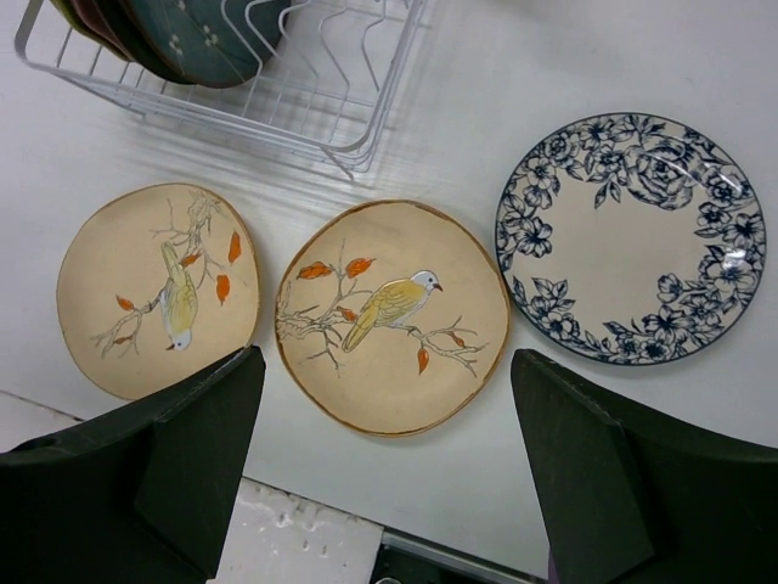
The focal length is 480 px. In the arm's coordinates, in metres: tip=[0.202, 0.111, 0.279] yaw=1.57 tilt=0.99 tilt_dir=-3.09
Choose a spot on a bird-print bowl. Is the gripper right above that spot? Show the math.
Bird-print bowl: pixel (393, 307)
Going straight down, the gripper lands at: (416, 354)
Offset right in the image ≈ -0.020 m
Offset up in the image ≈ 0.041 m
Image right, in the arm's axes = (cos(yaw), sin(yaw)) = (cos(1.57), sin(1.57)) = (0.001, 1.000)
Image up, in the arm's axes = (-sin(yaw), cos(yaw)) = (-1.000, 0.001)
Move = offset right × image right + offset up × image up = -0.020 × (0.001, 1.000) + 0.041 × (-1.000, 0.001) = (-0.041, -0.020) m
Goal = tip + move = (0.202, 0.111) + (-0.041, -0.020) = (0.161, 0.091) m
Length of the move = √((-0.041)² + (-0.020)²) = 0.046 m
Lined up (within 0.02 m)? 0.046 ≥ 0.02, so no
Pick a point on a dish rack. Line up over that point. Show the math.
Dish rack: pixel (317, 102)
Going straight down, the gripper lands at: (416, 354)
Offset right in the image ≈ -0.092 m
Offset up in the image ≈ 0.243 m
Image right, in the arm's axes = (cos(yaw), sin(yaw)) = (cos(1.57), sin(1.57)) = (0.001, 1.000)
Image up, in the arm's axes = (-sin(yaw), cos(yaw)) = (-1.000, 0.001)
Move = offset right × image right + offset up × image up = -0.092 × (0.001, 1.000) + 0.243 × (-1.000, 0.001) = (-0.243, -0.092) m
Goal = tip + move = (0.202, 0.111) + (-0.243, -0.092) = (-0.041, 0.019) m
Length of the move = √((-0.243)² + (-0.092)²) = 0.260 m
Lined up already (within 0.02 m)? 0.260 ≥ 0.02, so no
